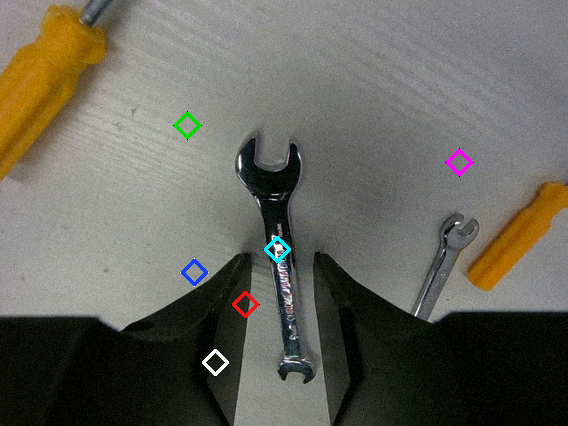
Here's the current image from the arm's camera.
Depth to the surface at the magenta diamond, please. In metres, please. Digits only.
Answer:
0.126
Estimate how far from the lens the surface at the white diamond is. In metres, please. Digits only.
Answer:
0.085
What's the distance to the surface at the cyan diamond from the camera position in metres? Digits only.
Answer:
0.144
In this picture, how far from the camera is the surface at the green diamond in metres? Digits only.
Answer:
0.120
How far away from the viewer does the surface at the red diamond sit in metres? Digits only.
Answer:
0.141
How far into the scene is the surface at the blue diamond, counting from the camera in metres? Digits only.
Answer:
0.153
